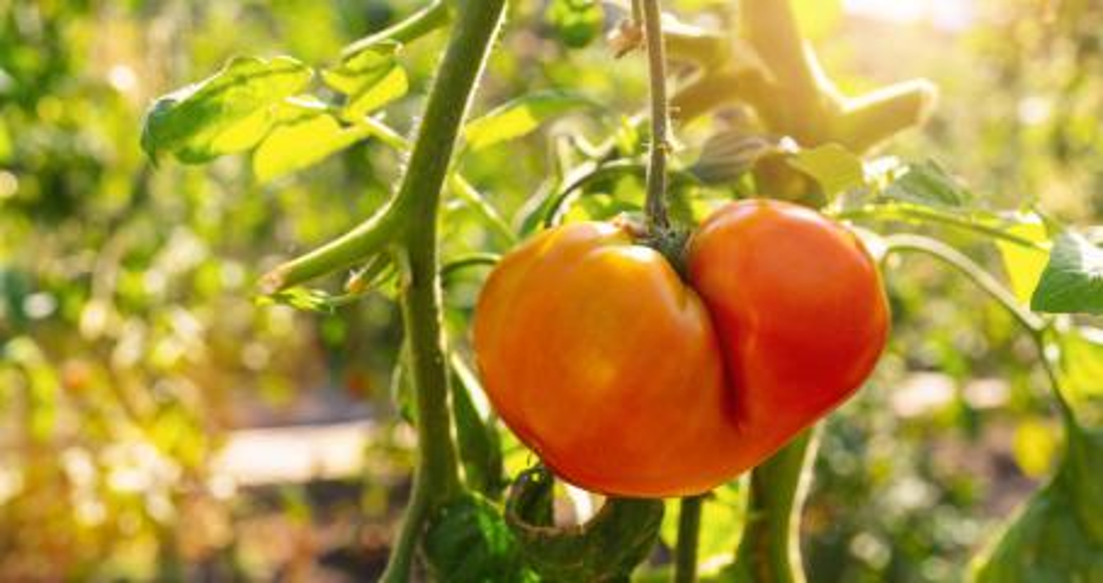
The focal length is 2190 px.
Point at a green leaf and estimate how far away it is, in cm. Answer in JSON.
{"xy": [222, 110], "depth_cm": 59.7}
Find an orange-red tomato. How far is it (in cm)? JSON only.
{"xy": [679, 348], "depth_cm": 52.0}
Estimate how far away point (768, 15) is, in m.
0.672
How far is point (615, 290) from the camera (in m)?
0.519
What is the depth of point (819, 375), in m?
0.529
